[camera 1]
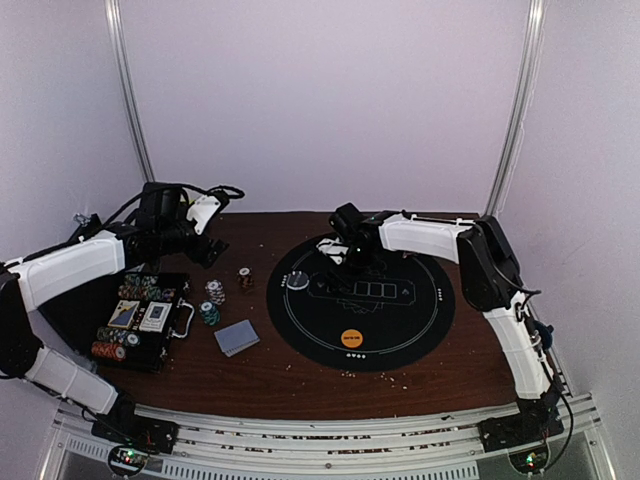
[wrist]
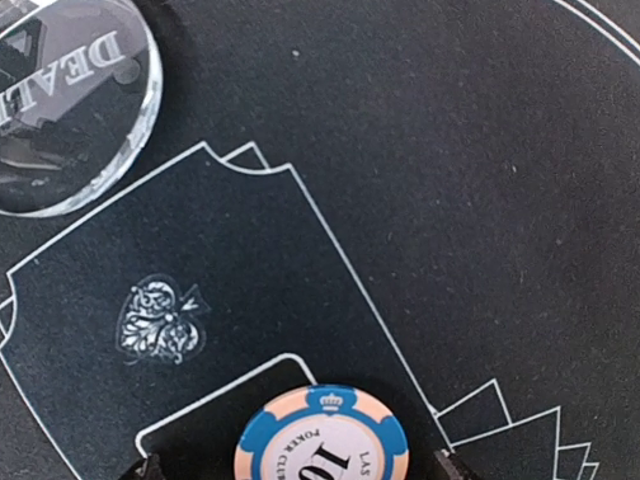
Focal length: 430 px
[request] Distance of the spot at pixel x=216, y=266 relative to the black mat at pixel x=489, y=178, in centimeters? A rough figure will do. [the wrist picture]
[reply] 7 cm
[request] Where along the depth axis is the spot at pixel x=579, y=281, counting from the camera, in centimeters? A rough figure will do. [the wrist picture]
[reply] 10 cm
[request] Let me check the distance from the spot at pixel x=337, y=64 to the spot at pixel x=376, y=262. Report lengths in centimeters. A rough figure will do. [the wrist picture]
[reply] 5 cm
